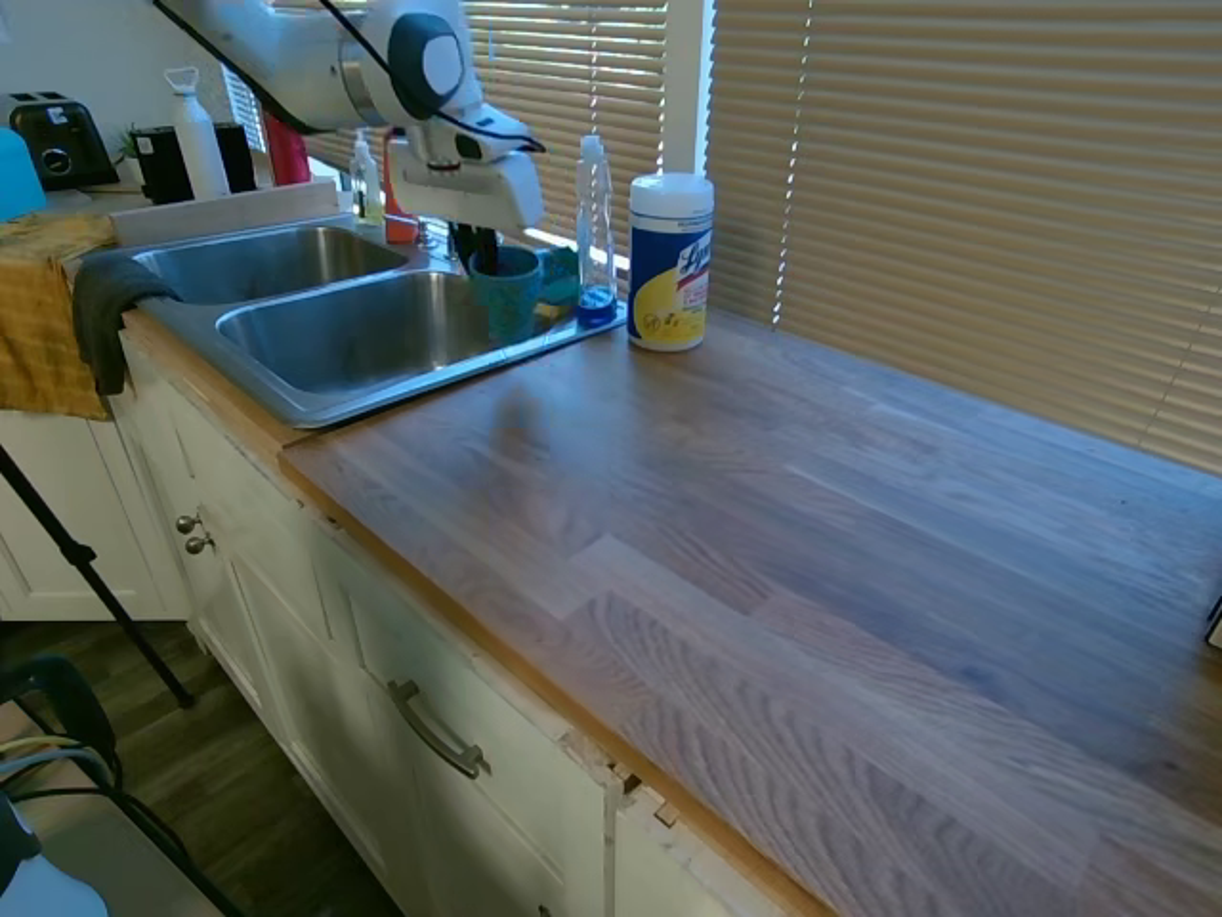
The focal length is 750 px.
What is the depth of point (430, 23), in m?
0.643
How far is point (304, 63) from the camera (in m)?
0.645
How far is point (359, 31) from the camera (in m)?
0.628
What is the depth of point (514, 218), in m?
0.783
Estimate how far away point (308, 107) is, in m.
0.670
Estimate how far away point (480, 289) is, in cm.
89.8
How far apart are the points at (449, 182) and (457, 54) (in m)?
0.153
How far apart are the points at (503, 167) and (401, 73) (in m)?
0.141
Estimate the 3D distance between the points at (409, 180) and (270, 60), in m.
0.219
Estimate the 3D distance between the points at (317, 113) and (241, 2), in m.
0.100
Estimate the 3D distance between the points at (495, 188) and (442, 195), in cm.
8.4
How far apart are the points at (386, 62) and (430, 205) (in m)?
0.228
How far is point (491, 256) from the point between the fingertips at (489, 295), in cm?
5.5
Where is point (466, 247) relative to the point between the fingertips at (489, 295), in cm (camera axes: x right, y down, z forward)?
-1.9, -4.6, -4.4
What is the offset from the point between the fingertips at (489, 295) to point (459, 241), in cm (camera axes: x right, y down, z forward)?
-2.9, -5.3, -4.2
